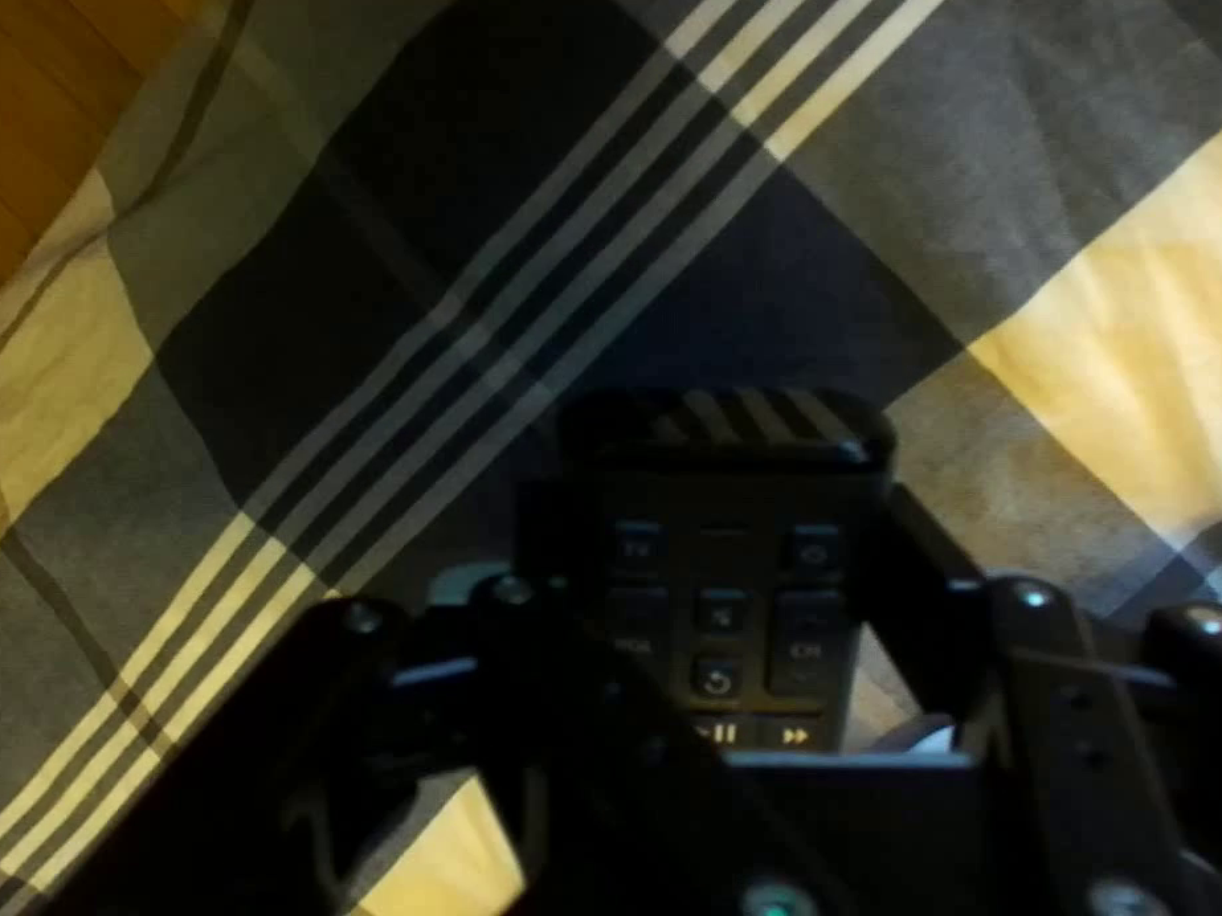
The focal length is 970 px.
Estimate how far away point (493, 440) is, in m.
0.243
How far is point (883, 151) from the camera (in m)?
0.215
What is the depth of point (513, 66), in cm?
23.3
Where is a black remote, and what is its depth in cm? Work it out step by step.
Location: (723, 577)
Edge pixels: (521, 519), (847, 583)
Apparent size = √((847 − 521)² + (583 − 519)²) = 332 px
Physical size ≈ 5.0 cm
Depth = focal length × physical size ÷ apparent size = 970 × 5.0 ÷ 332 = 14.6 cm
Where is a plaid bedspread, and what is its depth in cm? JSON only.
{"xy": [309, 362], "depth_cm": 25.9}
